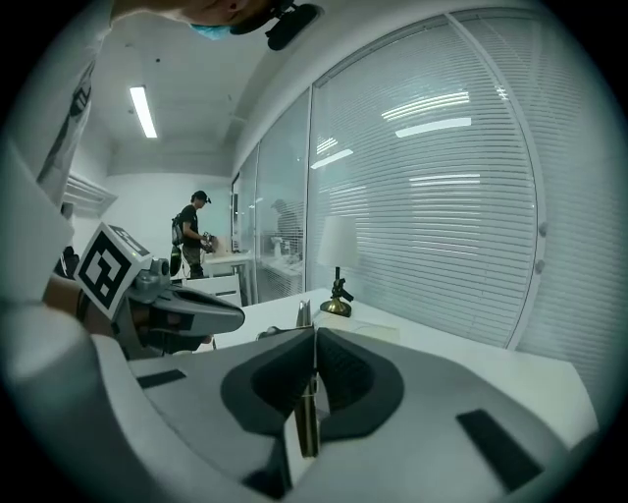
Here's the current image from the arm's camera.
> Would you say point x=374, y=282 sits under 300 mm away from the camera?
A. Yes
B. No
B. No
> Tell me the distance from the viewpoint to point x=248, y=252.
A. 3258 mm
B. 1480 mm
C. 2196 mm
D. 4833 mm
C. 2196 mm
> What distance separates point x=365, y=141 from the camera?
A. 587 mm
B. 994 mm
A. 587 mm
